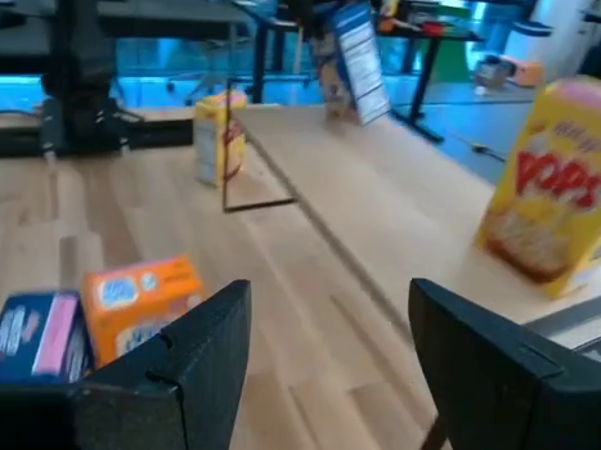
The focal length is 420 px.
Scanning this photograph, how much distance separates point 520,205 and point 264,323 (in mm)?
259

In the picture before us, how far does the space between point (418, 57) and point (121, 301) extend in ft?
12.962

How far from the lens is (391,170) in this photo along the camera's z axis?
1.351 ft

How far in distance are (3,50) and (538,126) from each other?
1007 millimetres

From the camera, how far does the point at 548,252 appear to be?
0.276 metres

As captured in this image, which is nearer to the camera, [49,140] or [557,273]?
[557,273]

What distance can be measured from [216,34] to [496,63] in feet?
13.758

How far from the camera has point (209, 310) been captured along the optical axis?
85mm

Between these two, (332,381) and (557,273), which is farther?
(332,381)

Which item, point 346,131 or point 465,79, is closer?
point 346,131

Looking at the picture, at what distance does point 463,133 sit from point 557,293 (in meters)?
3.331

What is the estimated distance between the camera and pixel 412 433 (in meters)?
0.347

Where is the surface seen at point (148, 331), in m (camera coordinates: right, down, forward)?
(-0.103, 0.072, 0.281)

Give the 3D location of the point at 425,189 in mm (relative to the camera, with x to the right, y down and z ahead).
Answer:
(116, -33, 387)

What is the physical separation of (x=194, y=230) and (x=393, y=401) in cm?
31.2

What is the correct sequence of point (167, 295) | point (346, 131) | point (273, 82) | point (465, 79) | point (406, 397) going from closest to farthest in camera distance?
point (167, 295)
point (406, 397)
point (346, 131)
point (273, 82)
point (465, 79)

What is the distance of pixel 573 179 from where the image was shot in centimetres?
25.2

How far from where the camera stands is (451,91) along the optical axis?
13.750 ft

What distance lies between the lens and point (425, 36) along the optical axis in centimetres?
273.5

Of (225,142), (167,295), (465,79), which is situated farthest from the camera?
(465,79)

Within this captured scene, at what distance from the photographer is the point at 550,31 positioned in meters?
4.157

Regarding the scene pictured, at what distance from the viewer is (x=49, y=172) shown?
1.964 feet

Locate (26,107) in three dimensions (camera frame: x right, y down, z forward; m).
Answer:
(-0.504, -0.216, 0.754)
